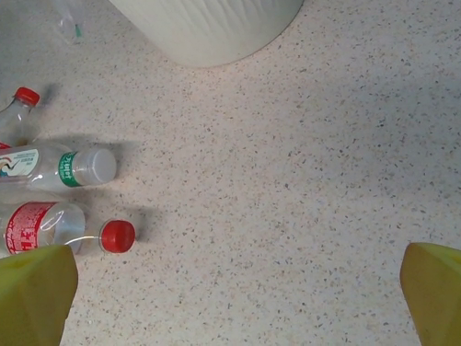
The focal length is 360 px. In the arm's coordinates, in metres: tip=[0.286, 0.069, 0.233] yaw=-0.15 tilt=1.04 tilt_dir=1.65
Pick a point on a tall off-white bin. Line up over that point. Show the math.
Tall off-white bin: at (207, 5)
Where the gripper would land: (343, 313)
Offset right in the picture ~ -0.074 m
Offset up in the picture ~ 0.259 m
Picture right, in the arm's axes = (cos(yaw), sin(yaw)) = (cos(-0.15), sin(-0.15)) = (0.989, -0.149)
Picture up, in the arm's axes = (-sin(yaw), cos(yaw)) = (0.149, 0.989)
Move = offset right * picture right + offset up * picture up = -0.074 * (0.989, -0.149) + 0.259 * (0.149, 0.989) = (-0.035, 0.267) m
New position = tip + move = (0.286, 0.069) + (-0.035, 0.267) = (0.251, 0.336) m
Length of the move = sqrt((-0.035)**2 + 0.267**2) = 0.269 m
Lined up to begin with (within 0.02 m)? 0.269 >= 0.02, so no
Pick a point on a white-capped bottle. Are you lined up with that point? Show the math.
White-capped bottle: at (43, 166)
Where the gripper would land: (343, 313)
Offset right in the picture ~ -0.291 m
Offset up in the picture ~ 0.150 m
Picture right, in the arm's axes = (cos(yaw), sin(yaw)) = (cos(-0.15), sin(-0.15)) = (0.989, -0.149)
Picture up, in the arm's axes = (-sin(yaw), cos(yaw)) = (0.149, 0.989)
Move = offset right * picture right + offset up * picture up = -0.291 * (0.989, -0.149) + 0.150 * (0.149, 0.989) = (-0.265, 0.192) m
New position = tip + move = (0.286, 0.069) + (-0.265, 0.192) = (0.021, 0.261) m
Length of the move = sqrt((-0.265)**2 + 0.192**2) = 0.327 m
Lined up (within 0.02 m)? 0.327 >= 0.02, so no
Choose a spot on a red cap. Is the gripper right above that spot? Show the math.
Red cap: at (117, 237)
Where the gripper would land: (343, 313)
Offset right in the picture ~ -0.188 m
Offset up in the picture ~ 0.066 m
Picture right, in the arm's axes = (cos(yaw), sin(yaw)) = (cos(-0.15), sin(-0.15)) = (0.989, -0.149)
Picture up, in the arm's axes = (-sin(yaw), cos(yaw)) = (0.149, 0.989)
Move = offset right * picture right + offset up * picture up = -0.188 * (0.989, -0.149) + 0.066 * (0.149, 0.989) = (-0.176, 0.093) m
New position = tip + move = (0.286, 0.069) + (-0.176, 0.093) = (0.110, 0.162) m
Length of the move = sqrt((-0.176)**2 + 0.093**2) = 0.199 m
Lined up (within 0.02 m)? 0.199 >= 0.02, so no
